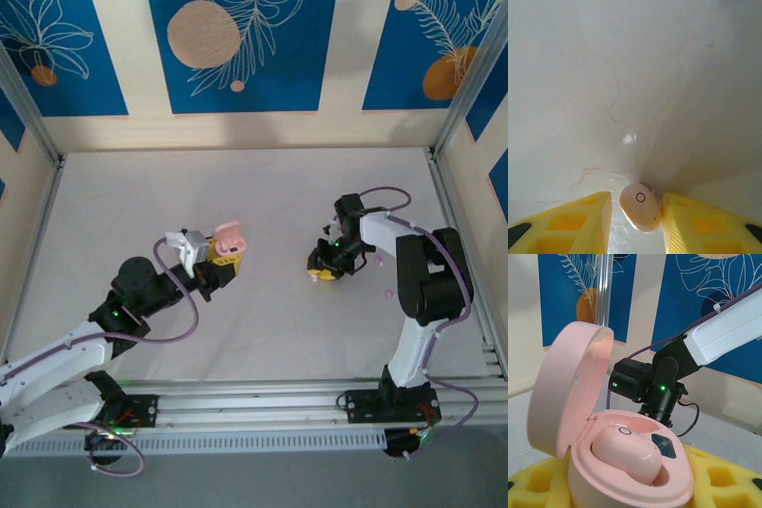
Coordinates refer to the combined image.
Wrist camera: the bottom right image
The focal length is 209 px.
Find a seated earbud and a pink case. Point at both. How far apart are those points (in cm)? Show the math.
Seated earbud: at (626, 455), depth: about 6.6 cm
Pink case: at (635, 492), depth: about 5.7 cm
Gap in the image plane: about 0.8 cm
Depth gap = 6.6 - 5.7 = 0.9 cm
Straight-line distance = sqrt(gap in the image plane^2 + depth gap^2) = sqrt(0.8^2 + 0.9^2) = 1.2 cm
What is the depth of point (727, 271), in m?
0.593
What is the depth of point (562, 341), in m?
0.065
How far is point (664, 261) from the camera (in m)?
0.680
